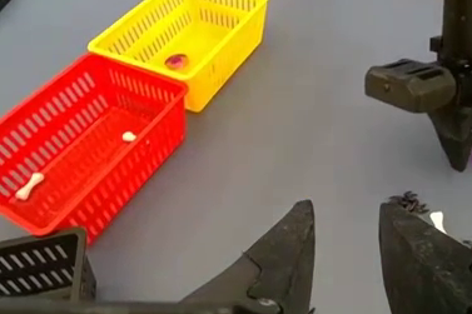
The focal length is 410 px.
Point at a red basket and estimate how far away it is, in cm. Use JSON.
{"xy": [58, 136], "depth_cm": 35.2}
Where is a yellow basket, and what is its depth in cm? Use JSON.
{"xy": [199, 19], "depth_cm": 46.9}
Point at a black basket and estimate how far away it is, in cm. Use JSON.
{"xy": [26, 267], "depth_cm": 26.0}
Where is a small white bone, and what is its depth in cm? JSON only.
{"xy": [38, 177], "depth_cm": 33.7}
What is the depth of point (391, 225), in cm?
8.9
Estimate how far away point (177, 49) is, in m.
0.445
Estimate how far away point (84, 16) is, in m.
0.493
